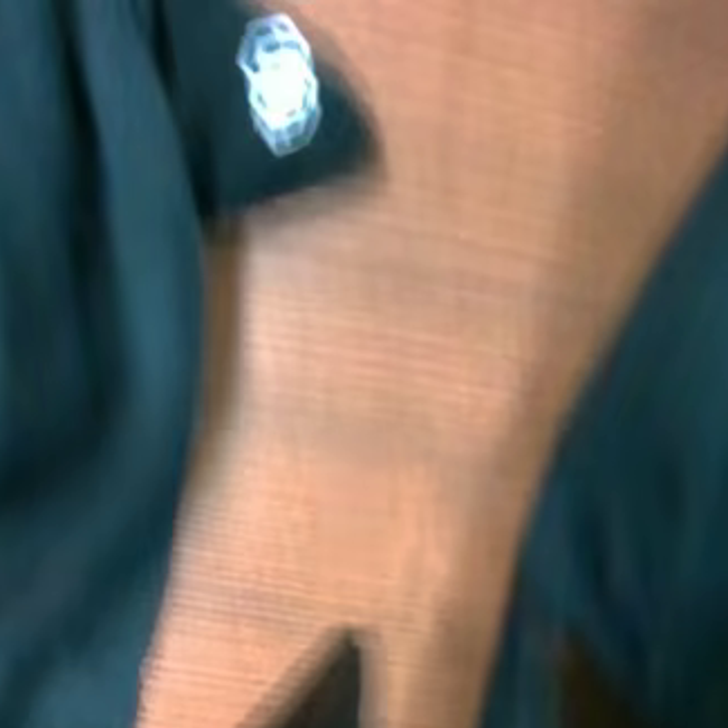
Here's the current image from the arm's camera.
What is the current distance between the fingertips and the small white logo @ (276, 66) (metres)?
Looks like 0.15m.

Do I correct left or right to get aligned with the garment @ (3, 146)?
Pretty sure it's left.

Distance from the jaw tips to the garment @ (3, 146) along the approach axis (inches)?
About 3in.

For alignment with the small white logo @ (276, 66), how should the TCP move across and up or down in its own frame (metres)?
Move the gripper 0.05m left and 0.07m up.

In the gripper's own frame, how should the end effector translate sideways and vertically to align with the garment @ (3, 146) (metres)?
It's 0.09m left and 0.06m up.

